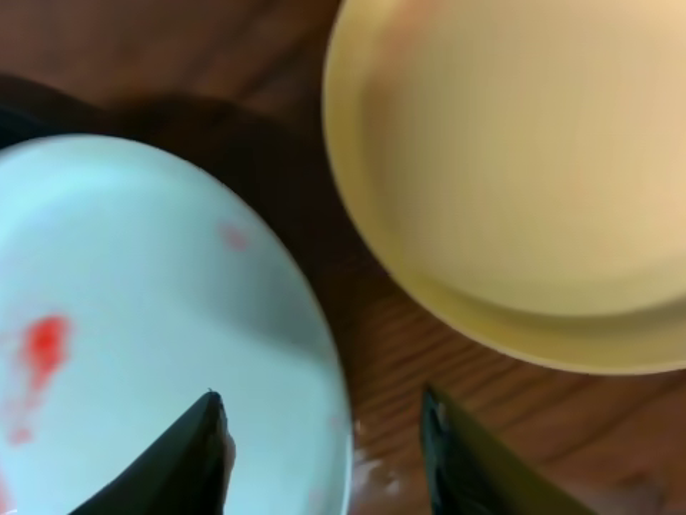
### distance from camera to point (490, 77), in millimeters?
179mm

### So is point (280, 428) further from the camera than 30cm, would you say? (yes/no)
no

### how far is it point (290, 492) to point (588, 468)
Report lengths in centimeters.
10.7cm

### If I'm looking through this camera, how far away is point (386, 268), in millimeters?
169mm

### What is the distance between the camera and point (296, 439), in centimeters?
16.4cm

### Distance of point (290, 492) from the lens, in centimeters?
16.4cm

